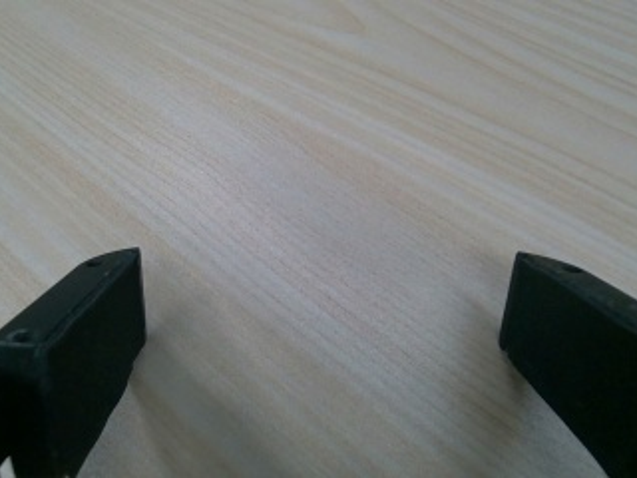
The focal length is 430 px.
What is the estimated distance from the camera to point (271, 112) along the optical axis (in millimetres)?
136

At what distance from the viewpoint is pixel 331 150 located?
13.1 cm

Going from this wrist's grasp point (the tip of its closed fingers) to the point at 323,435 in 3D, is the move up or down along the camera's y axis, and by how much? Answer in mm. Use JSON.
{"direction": "down", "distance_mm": 36}

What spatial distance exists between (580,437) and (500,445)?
0.092 ft

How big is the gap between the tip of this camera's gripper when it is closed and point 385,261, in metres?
0.019

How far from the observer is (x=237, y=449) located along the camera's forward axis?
3.59 inches

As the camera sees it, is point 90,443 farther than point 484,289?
No

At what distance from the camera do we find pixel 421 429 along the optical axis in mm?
96

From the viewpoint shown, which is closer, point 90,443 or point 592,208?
point 90,443

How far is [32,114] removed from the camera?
0.129 metres

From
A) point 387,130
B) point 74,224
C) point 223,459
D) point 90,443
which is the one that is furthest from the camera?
point 387,130

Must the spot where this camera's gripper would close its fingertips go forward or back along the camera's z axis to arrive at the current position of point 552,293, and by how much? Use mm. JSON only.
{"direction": "back", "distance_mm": 35}

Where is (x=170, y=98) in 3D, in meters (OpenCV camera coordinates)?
(-0.048, -0.045, 0.136)

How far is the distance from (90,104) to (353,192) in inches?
3.48

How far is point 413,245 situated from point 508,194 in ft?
0.111

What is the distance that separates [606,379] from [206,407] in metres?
0.074

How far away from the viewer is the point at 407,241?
0.387 ft

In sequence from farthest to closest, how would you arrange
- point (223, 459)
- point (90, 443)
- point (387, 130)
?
point (387, 130), point (223, 459), point (90, 443)

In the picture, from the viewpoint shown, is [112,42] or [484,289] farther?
[112,42]

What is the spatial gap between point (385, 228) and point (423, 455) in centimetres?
5.5

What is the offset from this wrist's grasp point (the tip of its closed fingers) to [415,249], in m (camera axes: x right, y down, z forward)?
(0.027, -0.004, 0.004)

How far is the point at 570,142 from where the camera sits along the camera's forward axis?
0.139 metres

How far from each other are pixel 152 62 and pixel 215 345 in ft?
0.331

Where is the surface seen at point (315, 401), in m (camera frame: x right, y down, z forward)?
(-0.001, 0.036, 0.097)

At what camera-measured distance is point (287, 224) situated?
11.8 cm

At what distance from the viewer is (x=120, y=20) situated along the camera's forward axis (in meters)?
0.152

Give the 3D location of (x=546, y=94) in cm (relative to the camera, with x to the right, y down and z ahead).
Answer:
(7.4, -4.7, 14.8)
